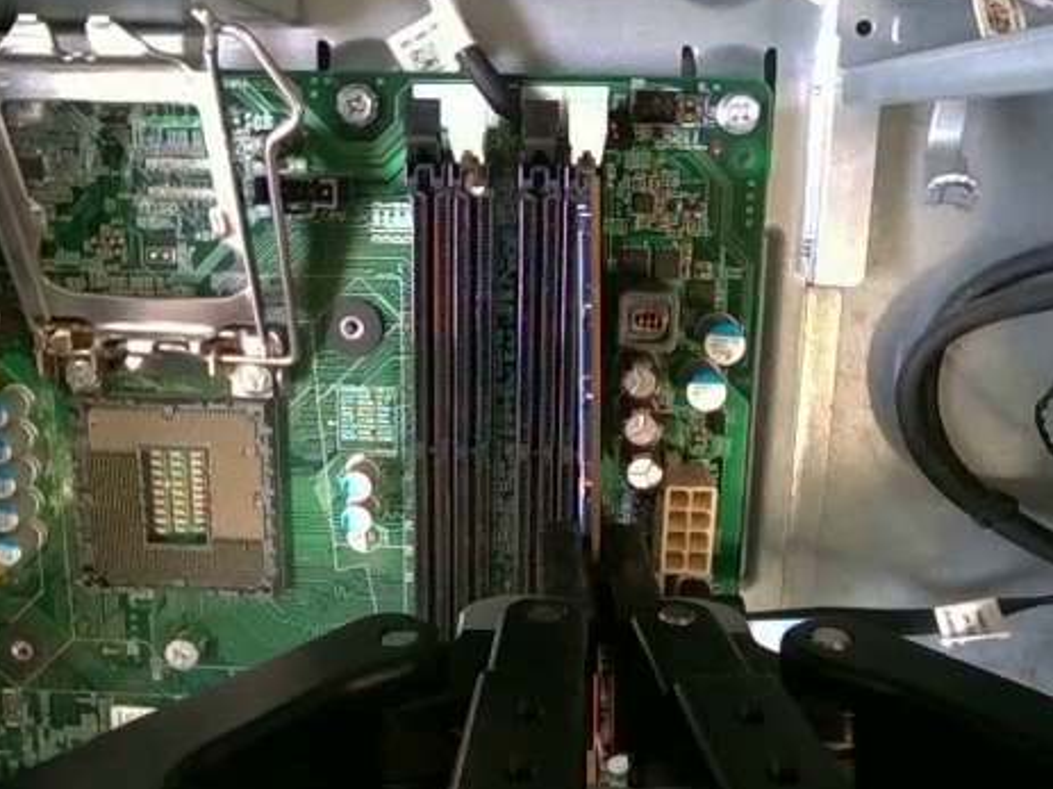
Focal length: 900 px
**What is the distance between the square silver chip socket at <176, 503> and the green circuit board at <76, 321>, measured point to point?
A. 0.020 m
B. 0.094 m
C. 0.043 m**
C

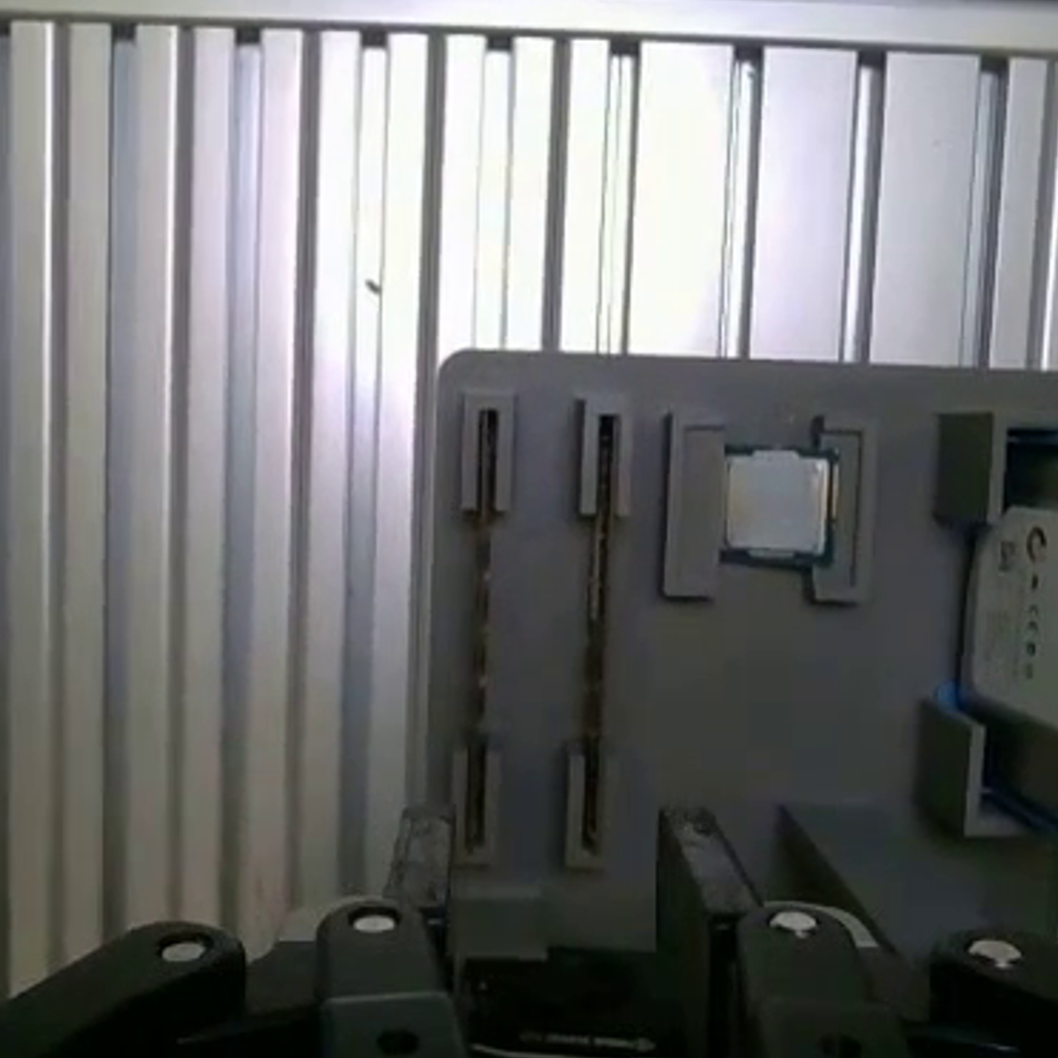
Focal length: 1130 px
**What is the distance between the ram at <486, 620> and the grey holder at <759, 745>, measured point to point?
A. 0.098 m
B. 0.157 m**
A

